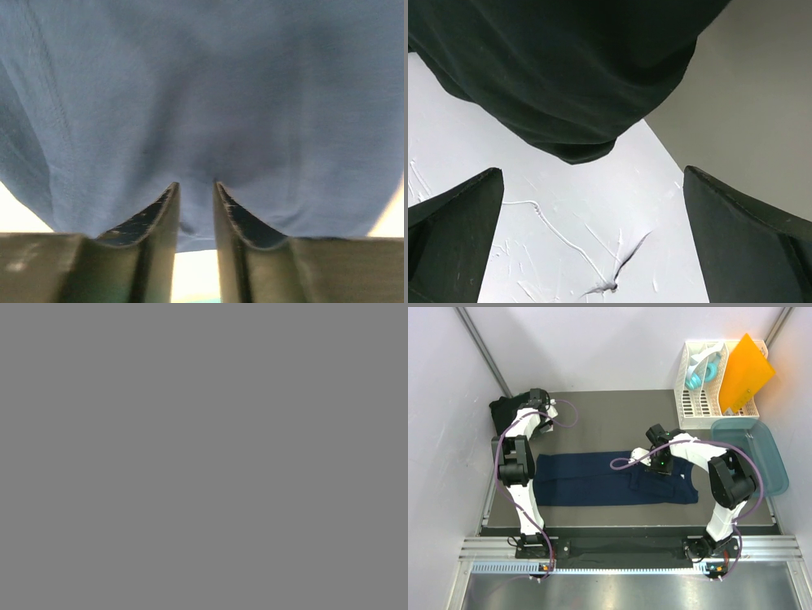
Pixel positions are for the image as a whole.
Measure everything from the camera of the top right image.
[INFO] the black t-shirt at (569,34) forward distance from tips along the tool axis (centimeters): 0.9
